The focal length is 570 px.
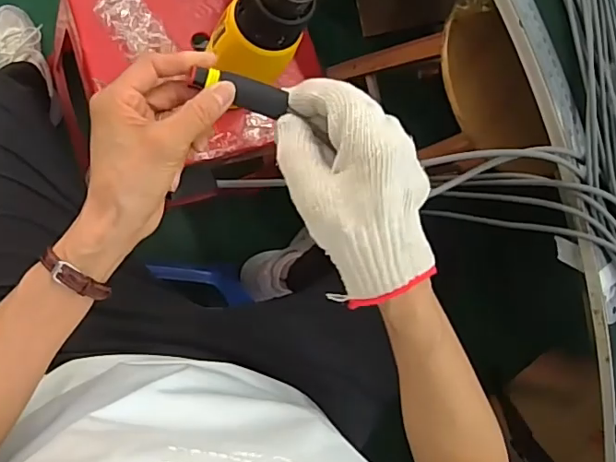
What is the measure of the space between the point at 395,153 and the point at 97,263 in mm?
191

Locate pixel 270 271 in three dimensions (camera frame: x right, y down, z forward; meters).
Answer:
(-0.066, 0.072, 1.014)

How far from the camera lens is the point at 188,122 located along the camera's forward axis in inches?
12.80

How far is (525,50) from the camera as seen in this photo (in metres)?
0.441

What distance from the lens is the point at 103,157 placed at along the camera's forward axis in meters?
0.323

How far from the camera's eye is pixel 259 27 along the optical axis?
445 mm

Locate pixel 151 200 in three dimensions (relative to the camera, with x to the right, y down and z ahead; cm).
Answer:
(-9.3, -1.8, 32.9)

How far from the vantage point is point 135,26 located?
1.919ft

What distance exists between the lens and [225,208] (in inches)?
41.98

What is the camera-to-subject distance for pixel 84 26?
569mm

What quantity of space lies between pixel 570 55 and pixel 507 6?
0.074m

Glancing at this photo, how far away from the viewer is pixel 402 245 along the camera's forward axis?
350 millimetres

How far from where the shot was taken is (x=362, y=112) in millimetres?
336

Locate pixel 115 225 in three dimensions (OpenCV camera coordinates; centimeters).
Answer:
(-11.2, -0.3, 31.7)
